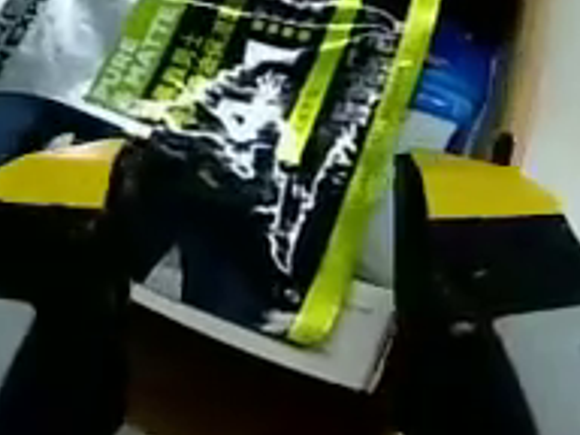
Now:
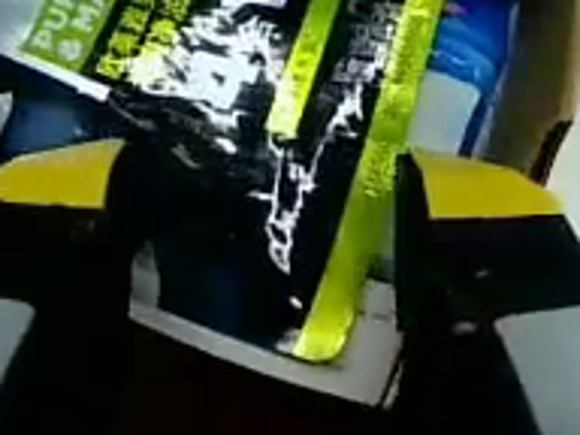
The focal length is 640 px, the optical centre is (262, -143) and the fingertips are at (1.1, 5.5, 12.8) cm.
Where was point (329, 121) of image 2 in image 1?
[328, 151]
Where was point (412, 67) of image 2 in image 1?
[397, 108]
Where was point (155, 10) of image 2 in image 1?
[191, 68]
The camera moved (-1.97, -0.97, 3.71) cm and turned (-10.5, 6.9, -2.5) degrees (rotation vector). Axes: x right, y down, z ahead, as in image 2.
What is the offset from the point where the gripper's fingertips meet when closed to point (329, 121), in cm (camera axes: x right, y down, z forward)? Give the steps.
Match in image 1: (328, 151)
Lens distortion: too large to triangulate
Depth ~ 13.0 cm
Right of the camera ~ 1.5 cm
Down from the camera ~ 5.7 cm
From the fingertips = (right, down, depth) - fingertips = (1.5, 5.7, 13.0) - (1.1, 5.5, 12.8) = (0.4, 0.2, 0.2) cm
Would closing now pinch that exact spot? yes
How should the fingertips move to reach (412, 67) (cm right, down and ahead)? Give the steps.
Match in image 1: (397, 108)
Lens distortion: large, but it mostly cancels out here
Corrected for the turn = (397, 108) rotated by (10.5, -6.9, 2.5) degrees = (305, -19)
Disparity in x = 305 - 412 = -107 px
Pixels from centre = 305 - 262 = 43 px
Depth = (focal length * move right - pixels from centre * move ahead) / disparity = (640 * (-1.97) - 43 * 3.71) / (-107) = (-1260.8 - 159.53) / (-107) = -1420.33 / (-107) = 13.3 cm
Right of the camera ~ 3.3 cm
Down from the camera ~ 4.6 cm
From the fingertips = (right, down, depth) - fingertips = (3.3, 4.6, 13.3) - (1.1, 5.5, 12.8) = (2.2, -0.9, 0.5) cm
Would closing now pinch that exact spot? maybe
